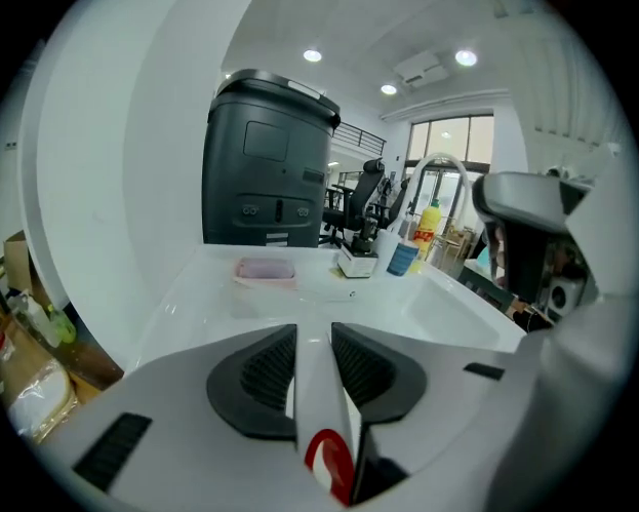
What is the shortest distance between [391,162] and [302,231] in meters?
6.641

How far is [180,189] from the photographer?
18.1 centimetres

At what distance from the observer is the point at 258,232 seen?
1.842ft

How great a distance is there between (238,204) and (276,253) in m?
0.290

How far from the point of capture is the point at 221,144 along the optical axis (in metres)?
0.372

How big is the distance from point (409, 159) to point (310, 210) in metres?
6.590

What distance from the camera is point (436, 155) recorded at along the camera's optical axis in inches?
10.90

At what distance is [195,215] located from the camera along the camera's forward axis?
26.0cm

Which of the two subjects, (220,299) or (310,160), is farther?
(310,160)

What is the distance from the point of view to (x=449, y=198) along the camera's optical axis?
3.882m

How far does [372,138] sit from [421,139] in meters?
1.868

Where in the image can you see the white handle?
(318, 399)

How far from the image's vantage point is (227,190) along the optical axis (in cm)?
44.2

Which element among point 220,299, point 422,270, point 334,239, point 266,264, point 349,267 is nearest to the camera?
point 220,299

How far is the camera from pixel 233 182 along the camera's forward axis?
1.448ft

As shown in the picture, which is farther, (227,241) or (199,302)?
(227,241)

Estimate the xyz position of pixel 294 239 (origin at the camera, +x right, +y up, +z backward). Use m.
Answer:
(-0.110, 0.073, -0.677)

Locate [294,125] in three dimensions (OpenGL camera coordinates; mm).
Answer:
(-88, 480, -460)
